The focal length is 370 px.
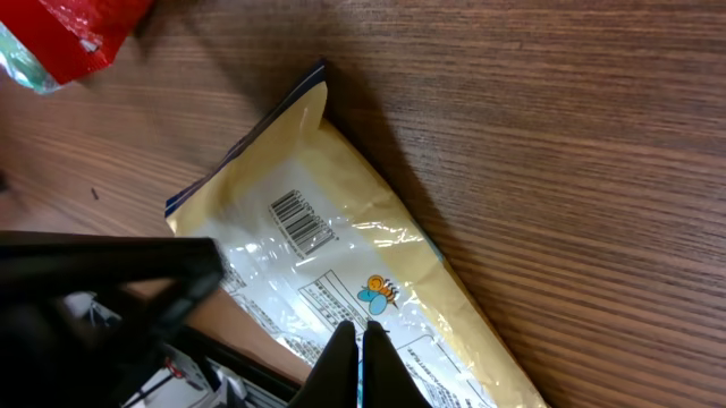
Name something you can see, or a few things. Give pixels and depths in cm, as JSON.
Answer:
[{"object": "bag", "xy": [373, 244], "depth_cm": 14.3}]

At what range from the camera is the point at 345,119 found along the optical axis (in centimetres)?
14.5

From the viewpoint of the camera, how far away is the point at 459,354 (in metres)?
0.152

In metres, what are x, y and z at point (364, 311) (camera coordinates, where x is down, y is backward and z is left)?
(0.045, -0.153, -0.002)

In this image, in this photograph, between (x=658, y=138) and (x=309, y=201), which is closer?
(x=658, y=138)

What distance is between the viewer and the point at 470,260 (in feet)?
0.500

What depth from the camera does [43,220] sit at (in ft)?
1.501

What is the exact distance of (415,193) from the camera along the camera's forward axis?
0.484 feet

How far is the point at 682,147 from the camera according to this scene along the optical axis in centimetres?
9.6

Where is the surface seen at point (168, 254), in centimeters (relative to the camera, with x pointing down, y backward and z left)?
(1.9, -13.4, 7.0)

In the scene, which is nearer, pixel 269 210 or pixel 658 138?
pixel 658 138

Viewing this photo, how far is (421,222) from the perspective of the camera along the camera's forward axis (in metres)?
0.155

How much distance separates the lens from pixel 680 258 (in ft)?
0.366

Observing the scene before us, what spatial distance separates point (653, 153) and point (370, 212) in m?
0.088

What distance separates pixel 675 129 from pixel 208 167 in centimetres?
20.5

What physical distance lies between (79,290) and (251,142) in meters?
0.077

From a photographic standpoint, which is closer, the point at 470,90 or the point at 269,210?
the point at 470,90

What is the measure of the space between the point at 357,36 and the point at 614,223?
10.3cm
